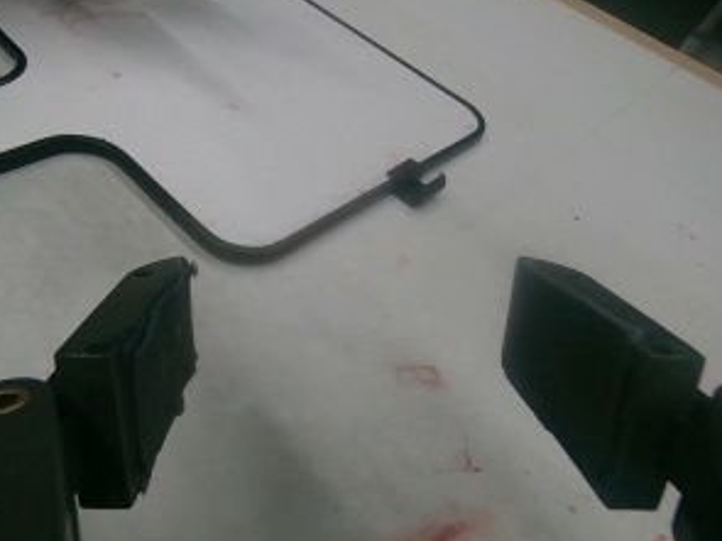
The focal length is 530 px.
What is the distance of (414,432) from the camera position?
14.7 cm

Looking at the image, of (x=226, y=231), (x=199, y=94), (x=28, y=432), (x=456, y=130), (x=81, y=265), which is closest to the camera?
(x=28, y=432)

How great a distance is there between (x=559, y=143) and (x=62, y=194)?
0.226m

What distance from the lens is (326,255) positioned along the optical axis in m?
0.180

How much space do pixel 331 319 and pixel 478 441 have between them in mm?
54

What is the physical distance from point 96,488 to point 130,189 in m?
0.129

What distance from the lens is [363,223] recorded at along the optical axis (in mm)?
195

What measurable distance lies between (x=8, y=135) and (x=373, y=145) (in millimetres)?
135

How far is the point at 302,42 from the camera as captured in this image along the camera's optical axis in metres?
0.264

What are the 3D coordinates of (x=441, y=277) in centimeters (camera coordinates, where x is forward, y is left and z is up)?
(18.9, -2.8, -0.3)

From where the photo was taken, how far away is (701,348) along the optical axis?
0.666ft

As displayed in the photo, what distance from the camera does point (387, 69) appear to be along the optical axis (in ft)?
0.884

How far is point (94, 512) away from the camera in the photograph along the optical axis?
11.1 centimetres

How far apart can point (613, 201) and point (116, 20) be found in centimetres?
24.0

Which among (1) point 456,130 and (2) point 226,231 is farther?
(1) point 456,130

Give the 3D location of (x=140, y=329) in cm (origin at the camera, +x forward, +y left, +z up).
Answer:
(7.1, 3.1, -0.8)

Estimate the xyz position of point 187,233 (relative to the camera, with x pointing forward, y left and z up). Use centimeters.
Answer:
(16.8, 5.6, 1.2)

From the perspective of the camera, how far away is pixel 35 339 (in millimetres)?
131

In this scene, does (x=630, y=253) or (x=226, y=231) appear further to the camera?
(x=630, y=253)

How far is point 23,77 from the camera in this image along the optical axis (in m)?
0.191

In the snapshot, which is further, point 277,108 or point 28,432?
point 277,108

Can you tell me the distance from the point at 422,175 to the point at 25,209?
0.144 meters

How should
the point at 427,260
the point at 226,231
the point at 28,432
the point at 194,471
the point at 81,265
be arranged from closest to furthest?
the point at 28,432, the point at 194,471, the point at 81,265, the point at 226,231, the point at 427,260
